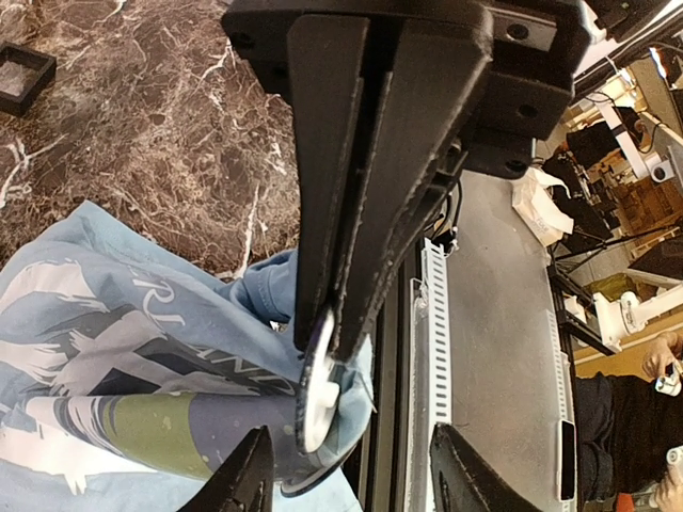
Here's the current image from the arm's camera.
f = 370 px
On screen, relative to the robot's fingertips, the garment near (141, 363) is higher.
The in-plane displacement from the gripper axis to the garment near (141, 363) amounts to 97 millimetres left and 25 millimetres down.
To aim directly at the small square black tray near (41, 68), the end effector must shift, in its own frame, up.
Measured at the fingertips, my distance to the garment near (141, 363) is 116 millimetres.
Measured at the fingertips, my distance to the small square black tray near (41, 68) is 397 millimetres.
